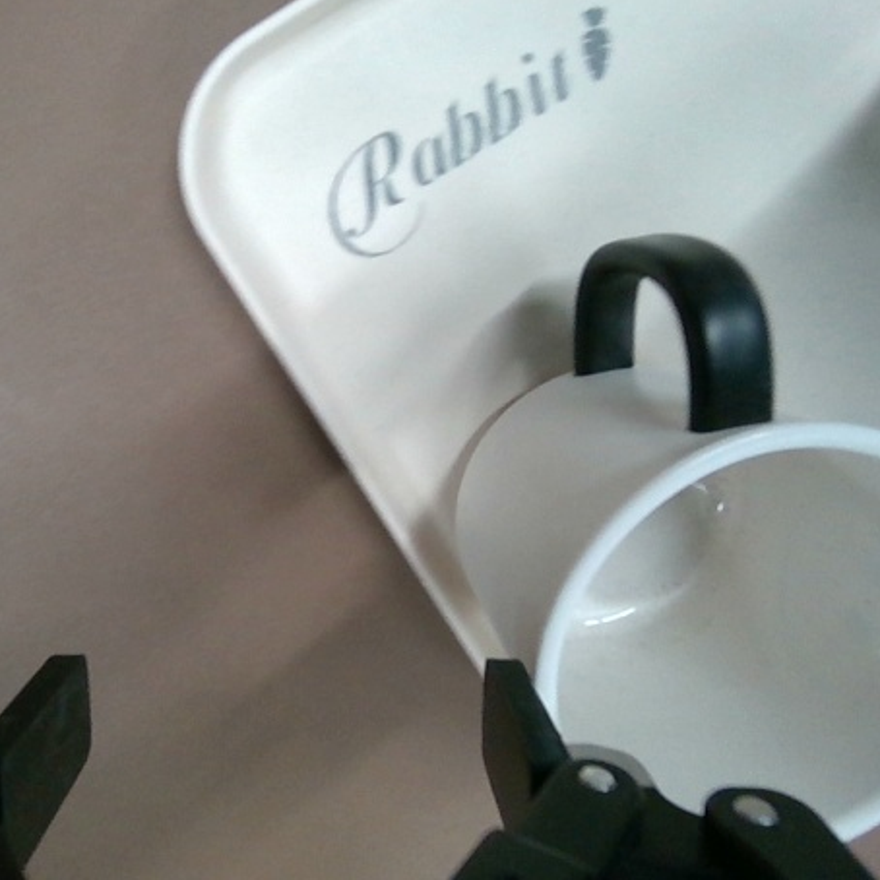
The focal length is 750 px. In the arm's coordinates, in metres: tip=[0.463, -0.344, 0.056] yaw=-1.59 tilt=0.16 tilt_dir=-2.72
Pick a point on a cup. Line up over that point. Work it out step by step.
Cup: at (716, 617)
Going straight down, the gripper lands at: (282, 578)
Error right in the picture ≈ 0.123 m
Error up in the picture ≈ -0.007 m
Picture right, in the arm's axes = (cos(yaw), sin(yaw)) = (cos(-1.59), sin(-1.59)) = (-0.019, -1.000)
Picture up, in the arm's axes = (-sin(yaw), cos(yaw)) = (1.000, -0.019)
Move = error right × picture right + error up × picture up = 0.123 × (-0.019, -1.000) + (-0.007) × (1.000, -0.019) = (-0.009, -0.123) m
Goal = tip + move = (0.463, -0.344) + (-0.009, -0.123) = (0.454, -0.467) m
Distance to move = √((-0.009)² + (-0.123)²) = 0.123 m
Lined up before the move (within 0.02 m)? 0.123 ≥ 0.02, so no
